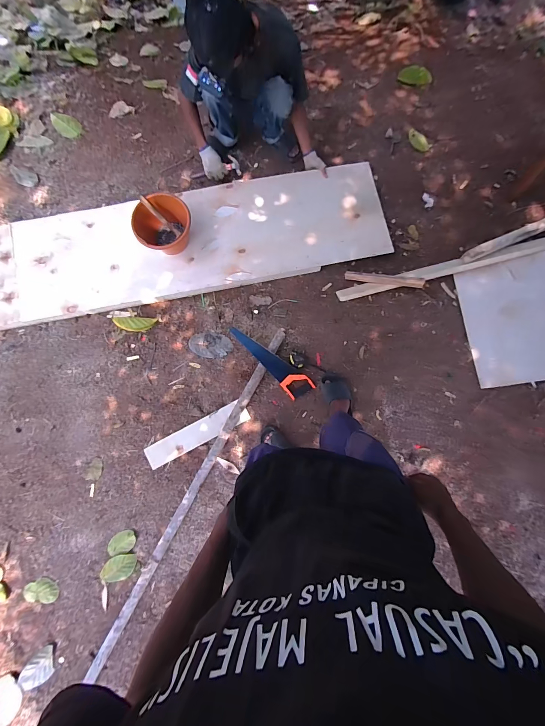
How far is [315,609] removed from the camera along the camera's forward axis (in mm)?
237

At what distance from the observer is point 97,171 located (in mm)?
1574

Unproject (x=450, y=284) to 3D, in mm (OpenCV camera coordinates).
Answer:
(853, -376, 1488)

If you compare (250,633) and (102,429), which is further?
(102,429)

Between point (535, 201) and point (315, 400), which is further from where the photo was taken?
point (535, 201)

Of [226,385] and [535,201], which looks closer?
[226,385]

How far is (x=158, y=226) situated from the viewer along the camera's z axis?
1.392 m

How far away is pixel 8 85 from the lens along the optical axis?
5.600 feet

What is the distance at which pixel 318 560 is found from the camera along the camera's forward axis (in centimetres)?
29.3

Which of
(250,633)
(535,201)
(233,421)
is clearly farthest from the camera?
(535,201)

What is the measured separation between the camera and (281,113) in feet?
4.245

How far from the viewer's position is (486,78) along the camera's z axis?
69.74 inches

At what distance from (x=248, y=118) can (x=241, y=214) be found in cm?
46.5

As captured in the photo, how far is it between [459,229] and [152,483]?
1902 mm

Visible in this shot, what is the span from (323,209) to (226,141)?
0.595 meters

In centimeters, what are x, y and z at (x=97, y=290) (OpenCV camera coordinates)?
(-81.0, -33.7, 143.7)

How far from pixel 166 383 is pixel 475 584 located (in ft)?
4.149

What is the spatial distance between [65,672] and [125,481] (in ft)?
2.496

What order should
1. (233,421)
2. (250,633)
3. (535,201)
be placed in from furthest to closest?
(535,201), (233,421), (250,633)

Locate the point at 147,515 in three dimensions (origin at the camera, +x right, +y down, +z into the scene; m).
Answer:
(-0.535, 0.652, 1.332)

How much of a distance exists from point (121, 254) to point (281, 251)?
0.744 metres

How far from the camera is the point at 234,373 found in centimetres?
142.6

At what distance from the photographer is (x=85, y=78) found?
5.761 feet
